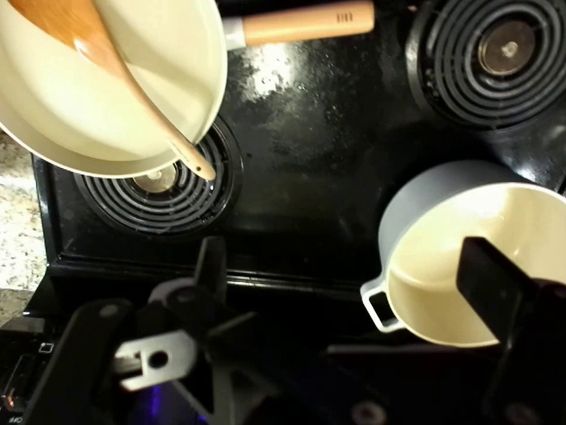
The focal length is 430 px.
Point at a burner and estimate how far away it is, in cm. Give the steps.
Pixel: (165, 202)
Endpoints: (101, 217), (240, 162)
Size in the image = √((240 - 101)² + (217 - 162)²) = 149 px
Real size ≈ 21.8 cm
Depth = focal length · real size / size in the image = 430 · 21.8 / 149 = 62.9 cm
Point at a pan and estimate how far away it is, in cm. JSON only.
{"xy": [50, 98], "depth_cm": 52.9}
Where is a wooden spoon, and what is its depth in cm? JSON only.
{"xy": [66, 18], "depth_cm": 47.2}
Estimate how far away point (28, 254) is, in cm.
72.6
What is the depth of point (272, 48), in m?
0.525
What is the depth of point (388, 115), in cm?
56.7
